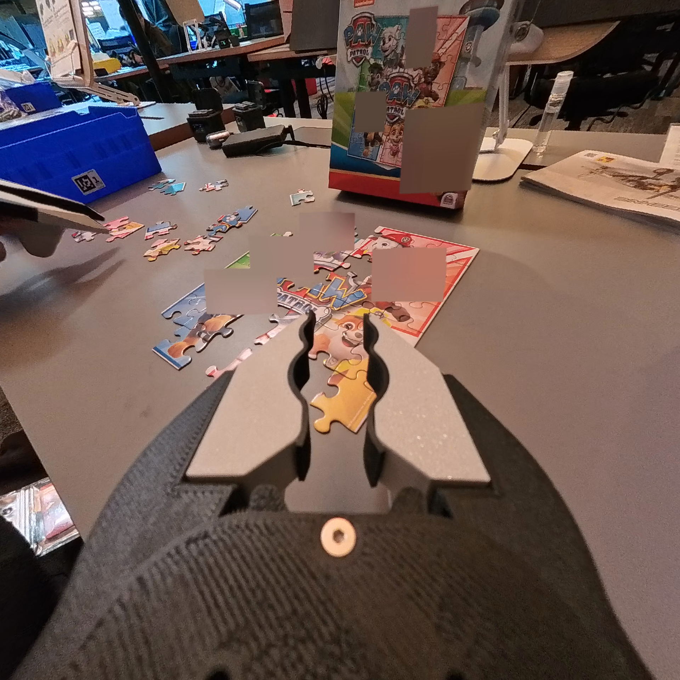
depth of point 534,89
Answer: 1550 mm
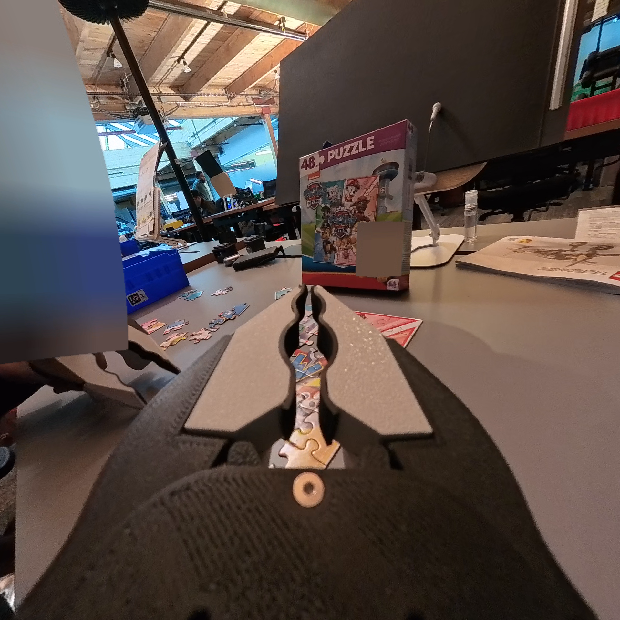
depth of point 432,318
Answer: 305 mm
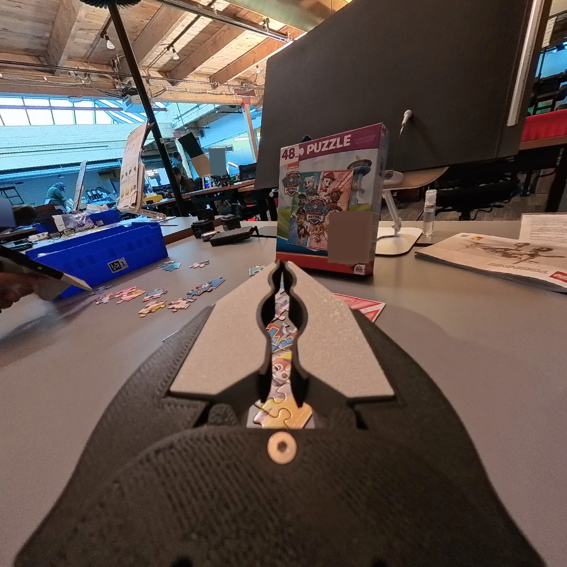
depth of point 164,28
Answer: 3941 mm
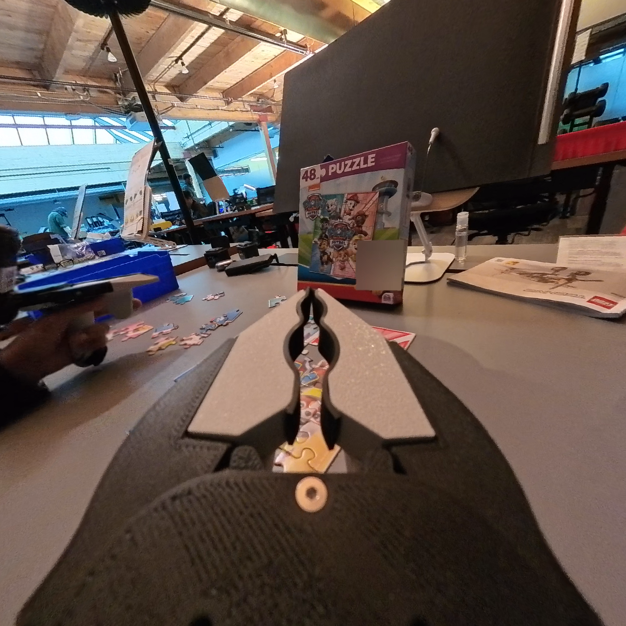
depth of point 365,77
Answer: 427 mm
